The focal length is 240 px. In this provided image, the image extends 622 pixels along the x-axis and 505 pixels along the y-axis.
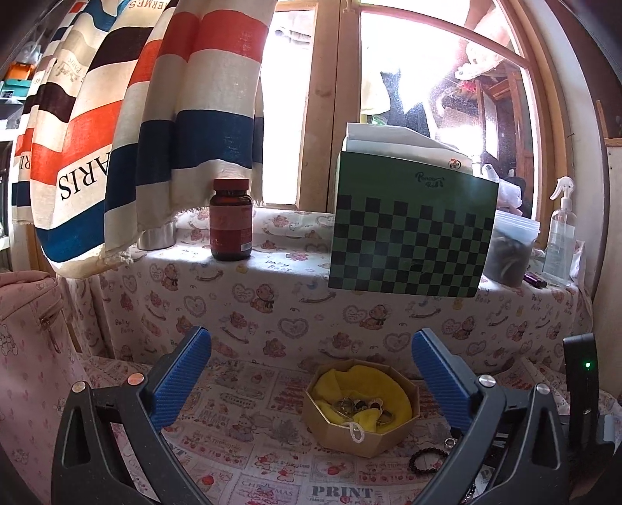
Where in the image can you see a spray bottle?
(559,240)

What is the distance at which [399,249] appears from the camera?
8.57 inches

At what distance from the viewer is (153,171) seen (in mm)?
190

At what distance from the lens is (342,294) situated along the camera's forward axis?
0.857 feet

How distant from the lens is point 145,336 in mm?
318

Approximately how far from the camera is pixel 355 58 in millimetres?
324

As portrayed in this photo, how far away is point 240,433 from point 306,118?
464 mm

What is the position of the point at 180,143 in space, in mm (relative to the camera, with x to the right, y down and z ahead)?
(-135, -121, 203)

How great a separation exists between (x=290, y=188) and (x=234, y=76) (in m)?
0.240

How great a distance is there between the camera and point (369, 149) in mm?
221

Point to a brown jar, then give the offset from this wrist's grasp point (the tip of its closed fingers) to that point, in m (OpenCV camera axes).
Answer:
(231, 221), offset (-0.094, -0.081, 0.144)

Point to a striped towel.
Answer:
(135, 117)

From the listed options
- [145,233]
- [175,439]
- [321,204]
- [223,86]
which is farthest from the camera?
[321,204]

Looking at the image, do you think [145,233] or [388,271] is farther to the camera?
[145,233]

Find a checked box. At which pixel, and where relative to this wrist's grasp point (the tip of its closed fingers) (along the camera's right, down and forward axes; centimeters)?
(412,232), offset (9.8, -6.0, 8.1)

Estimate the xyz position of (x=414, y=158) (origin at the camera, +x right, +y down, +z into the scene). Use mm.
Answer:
(110, -105, 217)

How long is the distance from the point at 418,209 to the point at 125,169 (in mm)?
299

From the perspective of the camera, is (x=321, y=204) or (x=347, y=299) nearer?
(x=347, y=299)

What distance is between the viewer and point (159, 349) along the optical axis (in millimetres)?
318

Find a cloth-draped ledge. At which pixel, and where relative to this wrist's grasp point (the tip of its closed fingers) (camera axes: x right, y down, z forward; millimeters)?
(271,268), offset (-43, -24, 141)

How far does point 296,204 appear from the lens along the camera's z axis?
408 millimetres

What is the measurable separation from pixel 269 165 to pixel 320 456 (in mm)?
449
